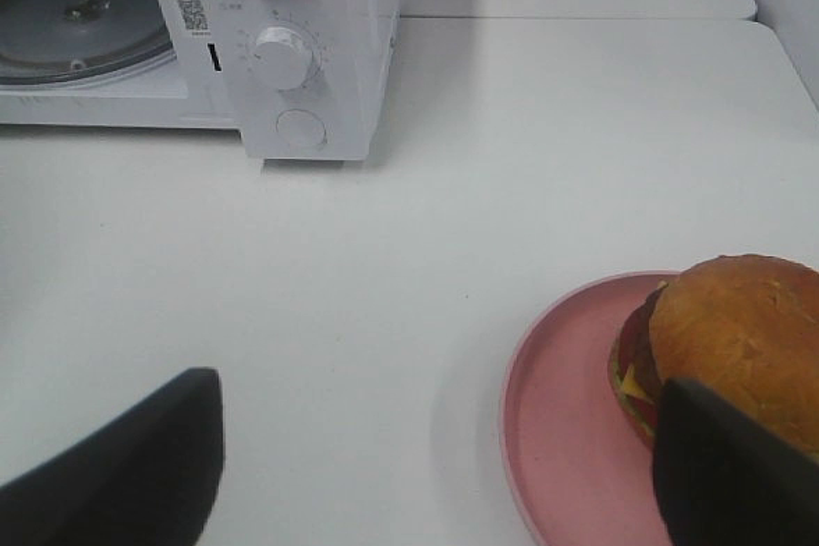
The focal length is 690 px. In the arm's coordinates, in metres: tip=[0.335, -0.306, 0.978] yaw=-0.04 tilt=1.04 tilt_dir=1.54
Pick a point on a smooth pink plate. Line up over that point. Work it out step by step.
Smooth pink plate: pixel (557, 419)
Going straight down, the gripper lands: below the image
Error right in the image ≈ 0.062 m
Error up in the image ≈ 0.106 m
Image right, in the arm's axes = (cos(yaw), sin(yaw)) = (cos(-0.04), sin(-0.04)) = (0.999, -0.040)
Image up, in the arm's axes = (-sin(yaw), cos(yaw)) = (0.040, 0.999)
Move = error right · image right + error up · image up = 0.062 · (0.999, -0.040) + 0.106 · (0.040, 0.999) = (0.066, 0.103) m
Target = tip + move = (0.335, -0.306) + (0.066, 0.103) = (0.401, -0.203) m
Length of the move = √(0.066² + 0.103²) = 0.122 m
Lined up already (within 0.02 m)? 0.122 ≥ 0.02, so no
